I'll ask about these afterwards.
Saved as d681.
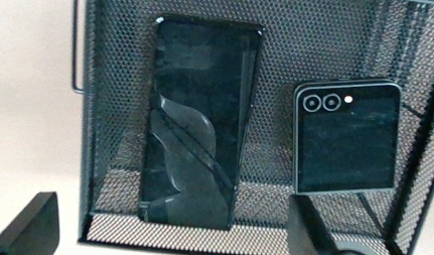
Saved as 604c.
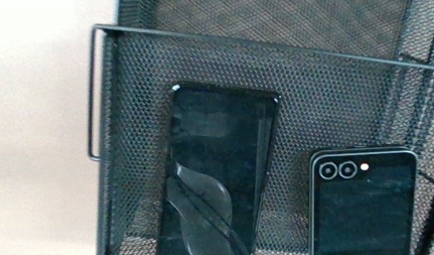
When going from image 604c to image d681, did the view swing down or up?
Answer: down
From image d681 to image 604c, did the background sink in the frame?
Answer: yes
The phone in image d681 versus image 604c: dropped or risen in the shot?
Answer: risen
